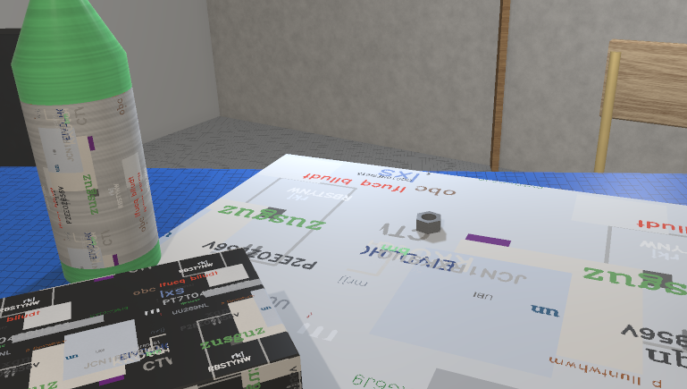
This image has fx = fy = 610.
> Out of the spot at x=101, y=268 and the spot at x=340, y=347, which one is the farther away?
the spot at x=101, y=268
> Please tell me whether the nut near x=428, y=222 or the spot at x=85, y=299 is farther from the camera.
the nut near x=428, y=222
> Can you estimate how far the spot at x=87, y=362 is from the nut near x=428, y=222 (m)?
0.290 m
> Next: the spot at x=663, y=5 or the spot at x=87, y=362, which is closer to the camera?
the spot at x=87, y=362
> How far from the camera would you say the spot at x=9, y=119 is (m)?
2.423 m
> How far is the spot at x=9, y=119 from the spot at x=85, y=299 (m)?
2.457 m
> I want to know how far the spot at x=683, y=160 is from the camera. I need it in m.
2.589 m
